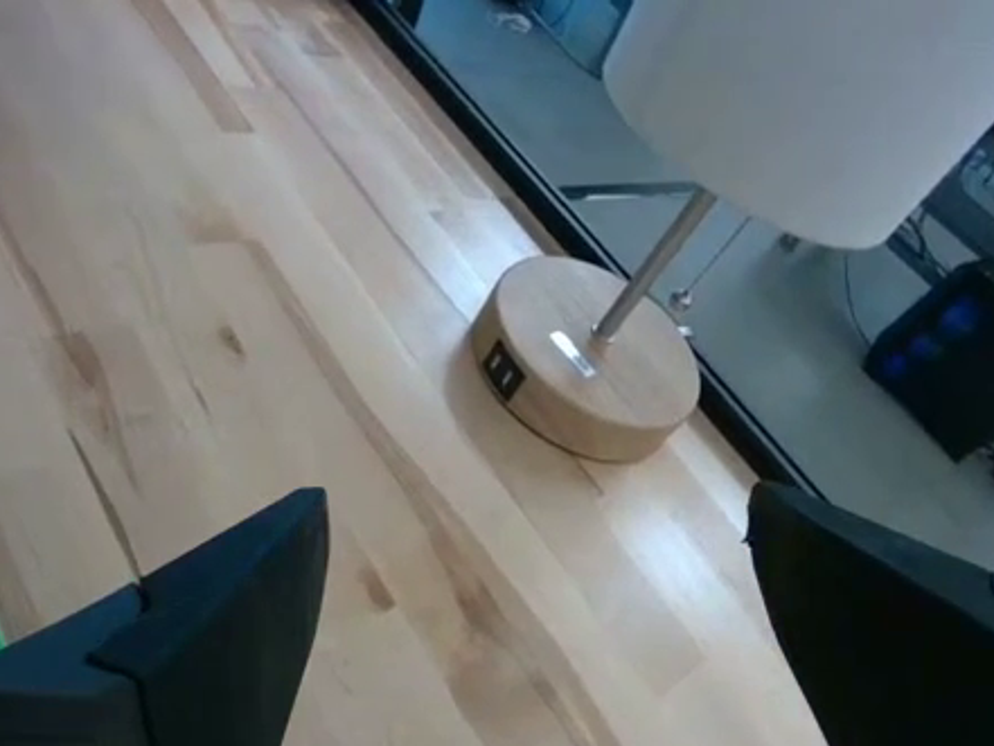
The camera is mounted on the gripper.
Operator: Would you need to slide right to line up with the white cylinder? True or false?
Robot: true
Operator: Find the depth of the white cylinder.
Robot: 265 millimeters
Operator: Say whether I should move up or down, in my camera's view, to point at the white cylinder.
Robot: up
